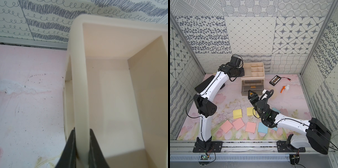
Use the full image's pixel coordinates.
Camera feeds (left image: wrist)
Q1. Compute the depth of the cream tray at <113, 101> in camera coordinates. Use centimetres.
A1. Maybe 12.1 centimetres.

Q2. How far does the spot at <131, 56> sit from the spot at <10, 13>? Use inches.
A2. My estimate is 13.3 inches.

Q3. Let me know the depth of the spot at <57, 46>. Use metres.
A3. Roughly 0.382 metres.

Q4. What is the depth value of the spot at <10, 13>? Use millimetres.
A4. It's about 256 millimetres away.

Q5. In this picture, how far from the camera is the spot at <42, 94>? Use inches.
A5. About 12.6 inches from the camera.

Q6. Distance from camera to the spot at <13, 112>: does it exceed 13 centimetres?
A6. Yes

